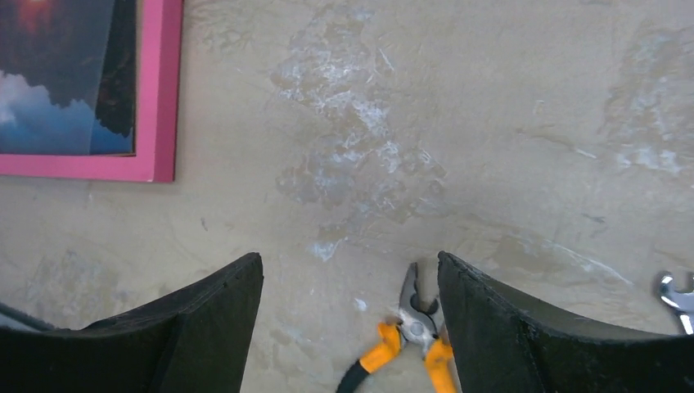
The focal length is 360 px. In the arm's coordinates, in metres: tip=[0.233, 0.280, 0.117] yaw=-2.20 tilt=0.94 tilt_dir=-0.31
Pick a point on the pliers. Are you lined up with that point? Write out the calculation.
Pliers: pixel (416, 328)
Going straight down, the gripper lands at: (408, 248)
Offset right in the image ≈ 0.007 m
Offset up in the image ≈ -0.049 m
Image right, in the arm's axes = (cos(yaw), sin(yaw)) = (cos(-2.20), sin(-2.20)) = (-0.589, -0.808)
Image up, in the arm's axes = (-sin(yaw), cos(yaw)) = (0.808, -0.589)
Move = offset right * image right + offset up * image up = 0.007 * (-0.589, -0.808) + (-0.049) * (0.808, -0.589) = (-0.044, 0.023) m
Goal = tip + move = (0.233, 0.280) + (-0.044, 0.023) = (0.189, 0.303) m
Length of the move = sqrt((-0.044)^2 + 0.023^2) = 0.050 m
Lined up (within 0.02 m)? 0.050 >= 0.02, so no
